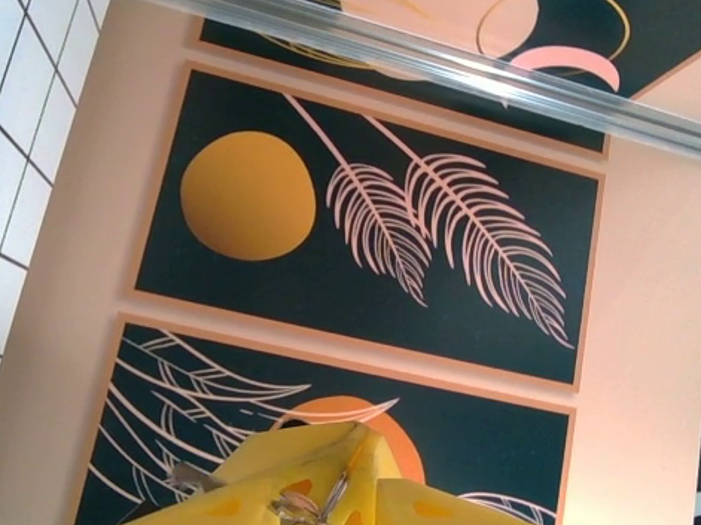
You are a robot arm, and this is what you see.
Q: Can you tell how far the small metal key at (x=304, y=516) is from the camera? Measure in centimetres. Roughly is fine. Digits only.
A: 10
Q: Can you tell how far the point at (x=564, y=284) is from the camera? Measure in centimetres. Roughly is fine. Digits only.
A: 86
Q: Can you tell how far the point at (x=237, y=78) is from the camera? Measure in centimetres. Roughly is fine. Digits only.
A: 80
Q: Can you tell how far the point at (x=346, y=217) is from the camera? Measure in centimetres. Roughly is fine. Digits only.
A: 80
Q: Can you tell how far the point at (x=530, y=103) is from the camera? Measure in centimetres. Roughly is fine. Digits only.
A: 88
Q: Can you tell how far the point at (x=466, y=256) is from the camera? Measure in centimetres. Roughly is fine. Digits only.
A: 83
